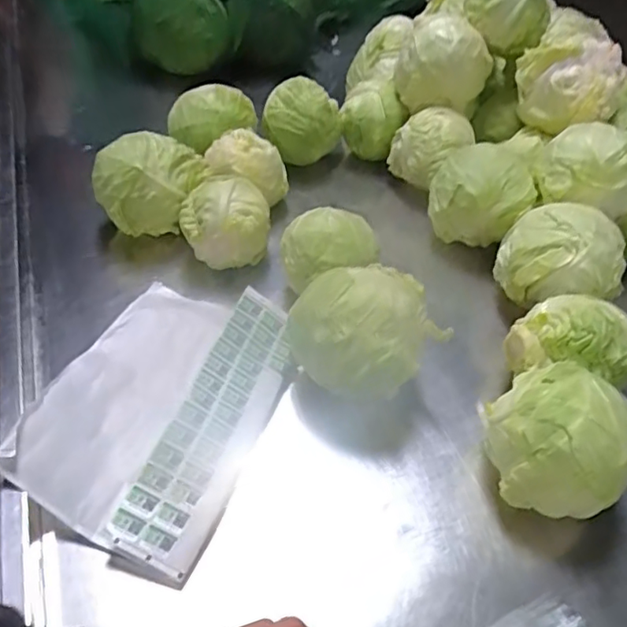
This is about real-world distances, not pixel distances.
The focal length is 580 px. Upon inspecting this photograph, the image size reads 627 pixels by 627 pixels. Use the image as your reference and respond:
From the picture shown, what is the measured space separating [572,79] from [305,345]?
0.479 m

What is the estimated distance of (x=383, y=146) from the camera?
83.0 centimetres

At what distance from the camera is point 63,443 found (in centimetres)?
51.7

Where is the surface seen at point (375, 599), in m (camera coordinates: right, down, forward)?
(0.049, 0.226, 0.462)

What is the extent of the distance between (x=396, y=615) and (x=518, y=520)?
0.460 ft

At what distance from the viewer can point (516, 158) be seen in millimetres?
706

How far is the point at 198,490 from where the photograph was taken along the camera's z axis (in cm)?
48.2

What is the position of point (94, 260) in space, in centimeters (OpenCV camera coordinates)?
(-26.7, -6.5, 70.9)

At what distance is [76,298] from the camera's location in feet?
2.181

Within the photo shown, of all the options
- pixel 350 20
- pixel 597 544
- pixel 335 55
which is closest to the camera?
pixel 597 544

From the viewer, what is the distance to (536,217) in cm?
63.1

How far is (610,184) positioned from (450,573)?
1.470 feet

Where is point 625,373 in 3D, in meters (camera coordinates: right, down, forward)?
(0.286, 0.055, 0.535)

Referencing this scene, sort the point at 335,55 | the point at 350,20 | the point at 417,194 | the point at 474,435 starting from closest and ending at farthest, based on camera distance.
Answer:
the point at 474,435 → the point at 417,194 → the point at 335,55 → the point at 350,20

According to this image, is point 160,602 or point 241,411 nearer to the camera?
point 160,602

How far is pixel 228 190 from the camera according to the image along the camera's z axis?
0.641 meters

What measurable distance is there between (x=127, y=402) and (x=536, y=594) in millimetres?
391

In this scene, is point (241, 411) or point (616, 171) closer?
point (241, 411)

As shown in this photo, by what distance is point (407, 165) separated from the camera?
31.37 inches

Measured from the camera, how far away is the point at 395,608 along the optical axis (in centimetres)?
45.5

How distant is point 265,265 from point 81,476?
1.065ft

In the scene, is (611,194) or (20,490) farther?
(611,194)

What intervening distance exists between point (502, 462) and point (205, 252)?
0.378 metres
